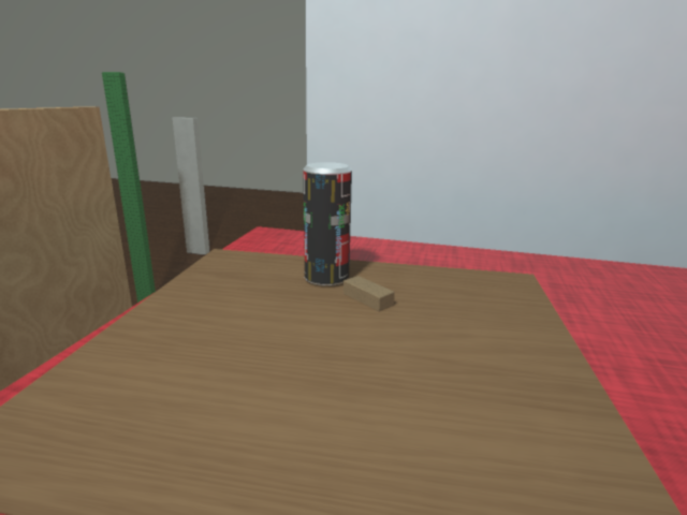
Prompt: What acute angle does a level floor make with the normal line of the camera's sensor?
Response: ~20°

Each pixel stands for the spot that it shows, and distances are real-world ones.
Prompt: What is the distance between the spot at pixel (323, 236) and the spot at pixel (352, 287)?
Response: ~63 millimeters

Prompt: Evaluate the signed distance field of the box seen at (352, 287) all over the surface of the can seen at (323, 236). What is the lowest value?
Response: ~17 millimeters

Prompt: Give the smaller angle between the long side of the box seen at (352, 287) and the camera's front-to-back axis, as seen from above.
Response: ~42°

